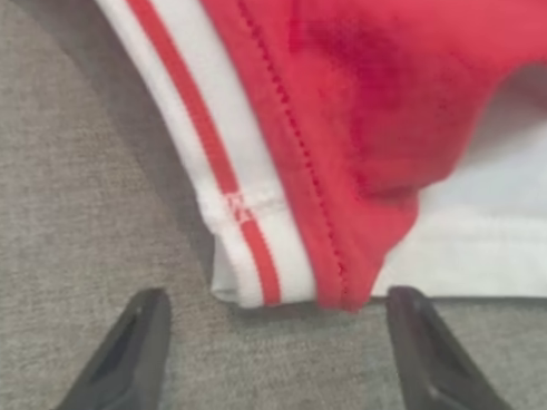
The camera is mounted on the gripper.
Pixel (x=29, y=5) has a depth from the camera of 0.16 m.
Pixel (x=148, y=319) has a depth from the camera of 0.09 m.
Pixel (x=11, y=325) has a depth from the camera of 0.11 m.
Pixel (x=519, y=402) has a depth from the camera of 0.12 m.
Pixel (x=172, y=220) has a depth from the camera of 0.13 m.
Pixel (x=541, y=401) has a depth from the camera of 0.12 m.
